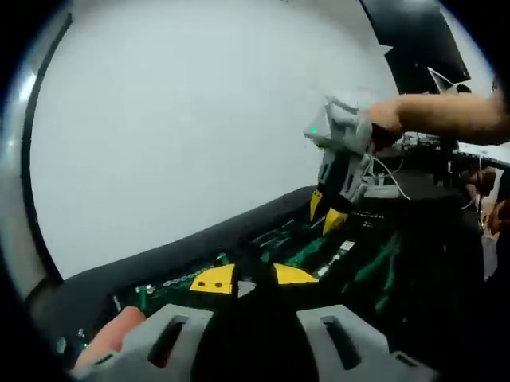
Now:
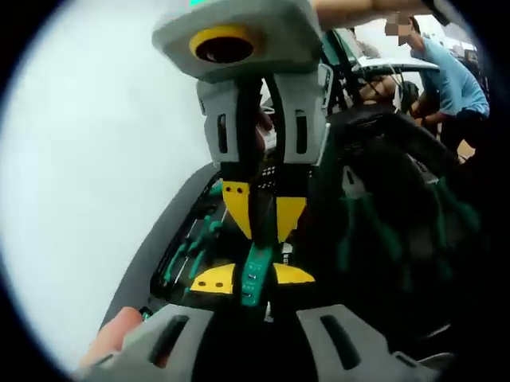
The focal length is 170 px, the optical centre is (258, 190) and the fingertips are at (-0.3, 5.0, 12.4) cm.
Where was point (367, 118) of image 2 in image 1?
[435, 196]
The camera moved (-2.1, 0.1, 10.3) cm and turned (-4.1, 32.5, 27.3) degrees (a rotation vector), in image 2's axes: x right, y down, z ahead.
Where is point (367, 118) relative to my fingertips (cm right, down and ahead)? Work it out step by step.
In image 1: (435, 196)
Lens distortion: too large to triangulate
Depth by eye: about 21.4 cm
Right of the camera: about 17.8 cm
Down from the camera: about -11.8 cm
Offset = (right, down, depth) - fingertips = (17.8, -11.8, 21.4) - (-0.3, 5.0, 12.4) = (18.1, -16.8, 9.0) cm
Between the fingers? no
